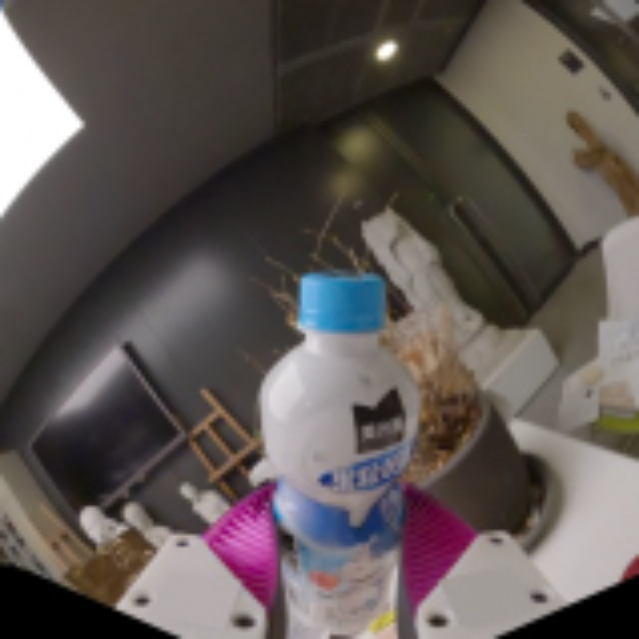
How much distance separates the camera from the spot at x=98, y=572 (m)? It's about 0.6 m away.
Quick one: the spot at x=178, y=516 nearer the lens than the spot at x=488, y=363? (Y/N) N
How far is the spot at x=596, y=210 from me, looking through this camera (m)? The camera is 2.6 m from the spot at x=596, y=210.
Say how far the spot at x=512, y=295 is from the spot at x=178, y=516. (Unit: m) Somewhere around 3.5 m.
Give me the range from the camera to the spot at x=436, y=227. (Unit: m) The spot at x=436, y=227 sits about 3.0 m away.
